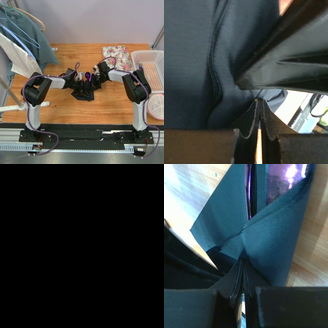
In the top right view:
Is the napkin at (x=164, y=68) within a radius of 4 centimeters around the gripper fingertips? Reply YES or NO. Answer: NO
